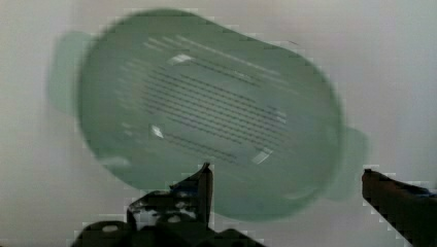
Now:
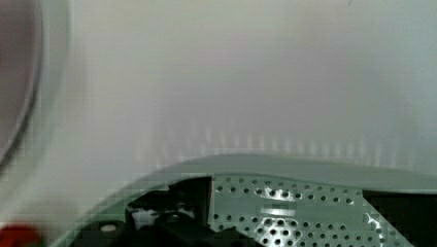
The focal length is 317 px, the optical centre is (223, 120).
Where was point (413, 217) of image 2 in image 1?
on the gripper
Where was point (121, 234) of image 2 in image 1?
on the gripper
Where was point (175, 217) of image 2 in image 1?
on the gripper
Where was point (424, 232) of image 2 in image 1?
on the gripper
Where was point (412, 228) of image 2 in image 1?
on the gripper
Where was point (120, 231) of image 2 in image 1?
on the gripper
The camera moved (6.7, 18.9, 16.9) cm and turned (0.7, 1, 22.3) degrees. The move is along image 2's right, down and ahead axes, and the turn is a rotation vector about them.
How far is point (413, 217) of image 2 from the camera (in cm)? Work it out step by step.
Match in image 1: it moves with the camera, so can't triangulate
Depth by eye ≈ 12.7 cm
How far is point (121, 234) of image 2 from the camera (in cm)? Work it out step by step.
Match in image 1: it moves with the camera, so can't triangulate
Depth by eye ≈ 9.4 cm
